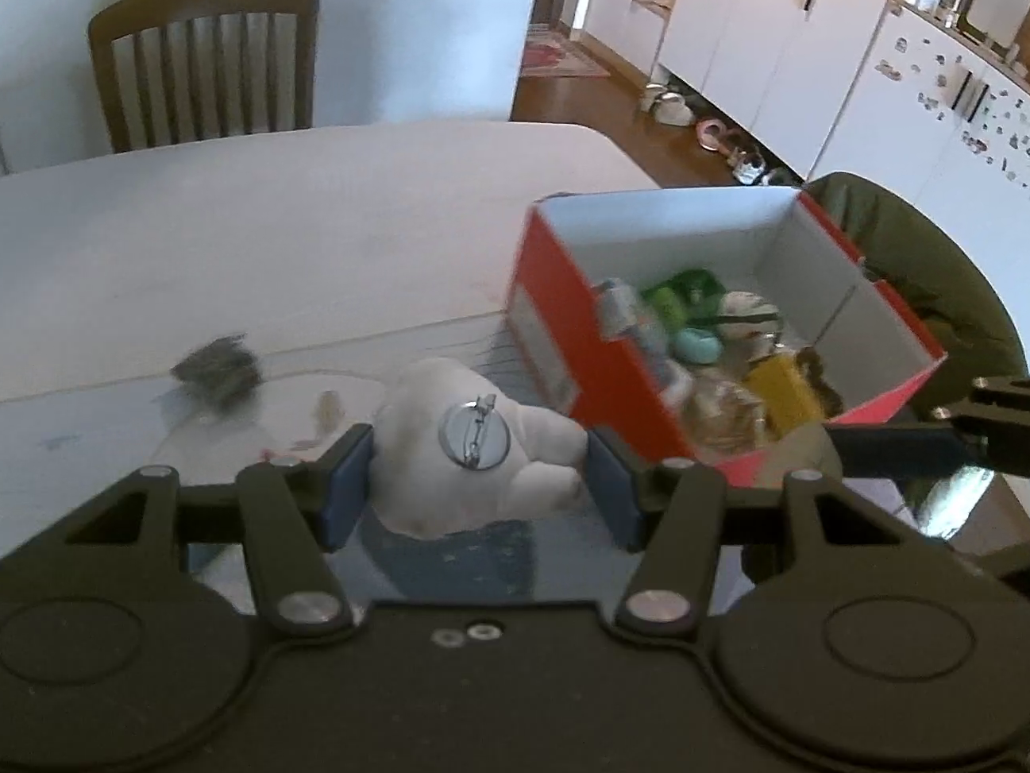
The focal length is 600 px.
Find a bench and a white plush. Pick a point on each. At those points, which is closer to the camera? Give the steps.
Bench: pixel (182, 234), depth ≈ 47.1 cm
White plush: pixel (476, 457), depth ≈ 14.0 cm
Comparison: 14.0 < 47.1
Answer: white plush
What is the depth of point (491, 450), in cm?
14.2
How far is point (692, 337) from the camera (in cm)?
42.9
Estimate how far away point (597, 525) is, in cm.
35.2
